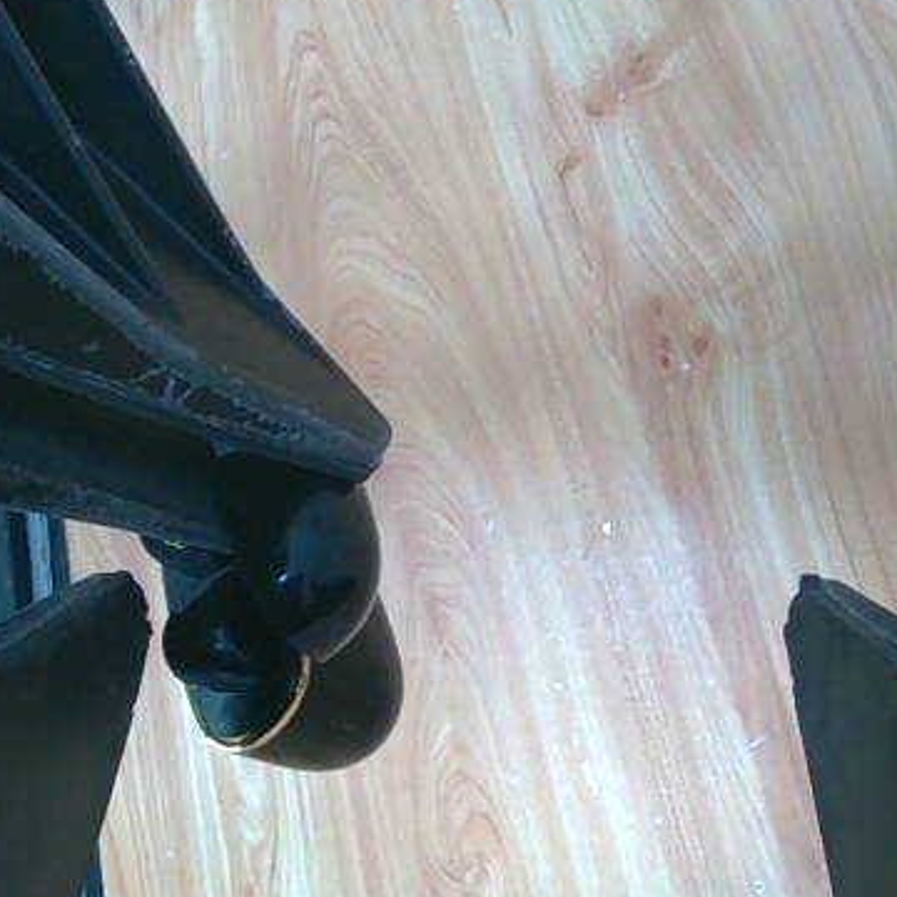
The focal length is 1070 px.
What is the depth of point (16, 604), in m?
0.46
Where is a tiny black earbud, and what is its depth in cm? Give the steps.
Location: (297, 517)
Edge pixels: (236, 569), (375, 528)
Apparent span = √((375 - 236)² + (569 - 528)²) = 145 px
Actual span ≈ 1.9 cm
Depth = focal length · actual span / apparent span = 1070 · 1.9 / 145 = 14.0 cm
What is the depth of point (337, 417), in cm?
13.7
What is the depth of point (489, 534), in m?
0.33
